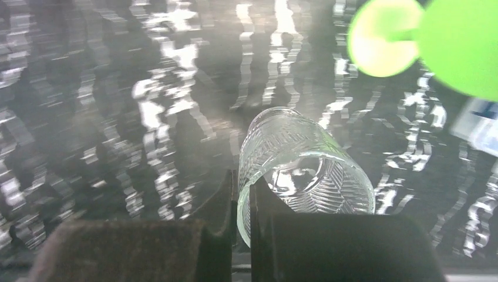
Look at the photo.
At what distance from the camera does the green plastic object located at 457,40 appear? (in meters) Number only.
0.129

